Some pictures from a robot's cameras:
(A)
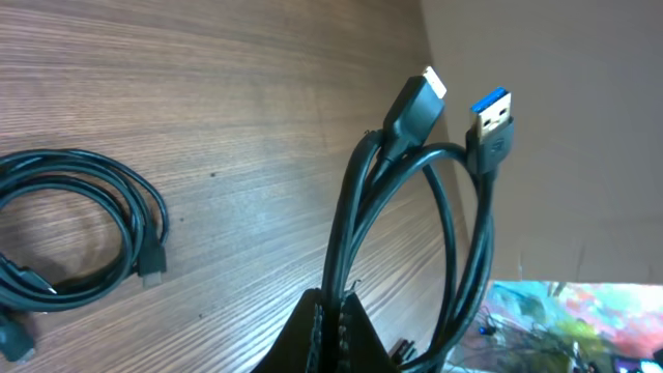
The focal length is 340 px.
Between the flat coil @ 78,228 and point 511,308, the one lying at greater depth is point 511,308.
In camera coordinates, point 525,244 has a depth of 79.6 cm.
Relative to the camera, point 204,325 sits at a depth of 32.1 cm.
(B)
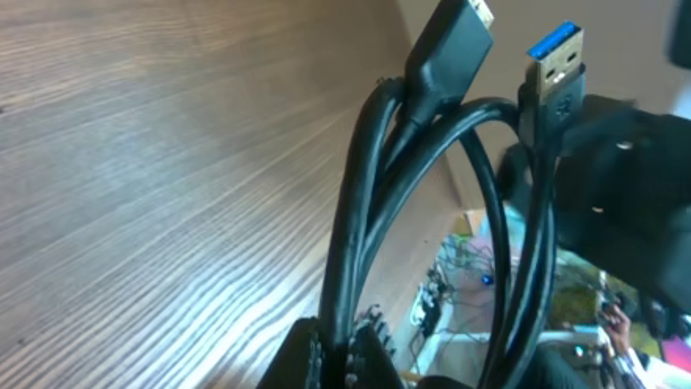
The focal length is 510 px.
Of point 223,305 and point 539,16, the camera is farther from point 539,16.
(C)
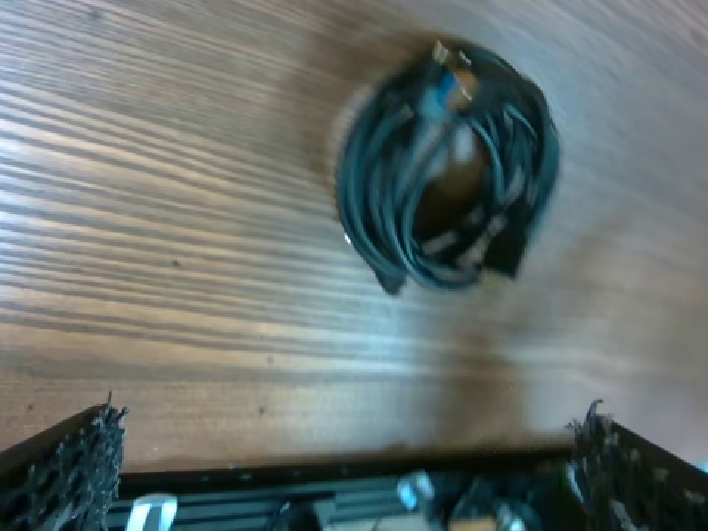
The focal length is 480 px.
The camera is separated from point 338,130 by 23.0 cm.
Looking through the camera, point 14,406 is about 25.4 cm away.
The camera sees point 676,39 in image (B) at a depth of 19.8 cm.
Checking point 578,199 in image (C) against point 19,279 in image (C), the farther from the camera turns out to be point 578,199 in image (C).
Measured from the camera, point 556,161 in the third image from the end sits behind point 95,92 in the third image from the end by 44.1 cm.
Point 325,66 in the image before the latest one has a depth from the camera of 61.0 cm.
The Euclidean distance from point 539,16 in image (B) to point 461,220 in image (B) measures 36.7 cm.
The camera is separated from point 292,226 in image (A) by 42.0 cm.
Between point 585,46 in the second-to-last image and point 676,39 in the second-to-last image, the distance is 60.6 cm.
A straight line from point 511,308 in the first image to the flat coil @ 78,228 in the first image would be 238.1 cm long.
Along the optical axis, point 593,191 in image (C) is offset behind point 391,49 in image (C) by 9.1 cm.
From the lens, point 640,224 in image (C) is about 34.1 cm away.
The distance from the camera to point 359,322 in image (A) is 7.2 cm.
